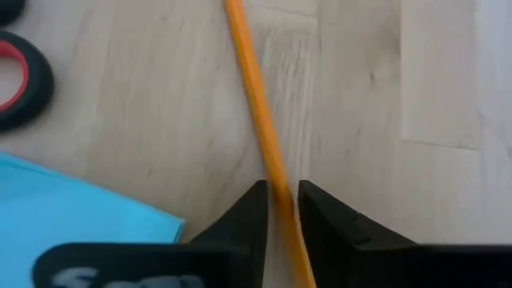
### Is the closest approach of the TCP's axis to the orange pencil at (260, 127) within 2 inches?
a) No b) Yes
b)

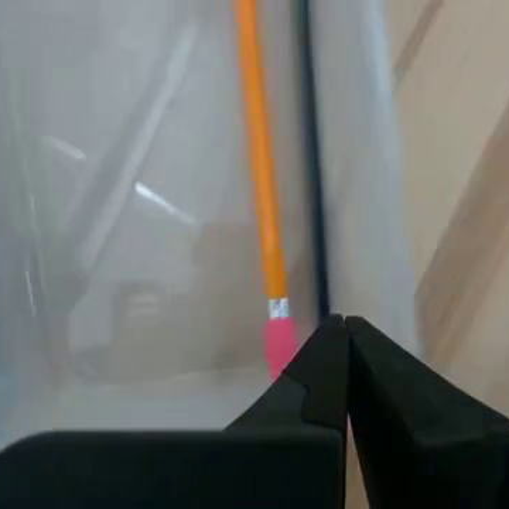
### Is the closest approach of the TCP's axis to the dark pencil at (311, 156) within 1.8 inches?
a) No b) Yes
b)

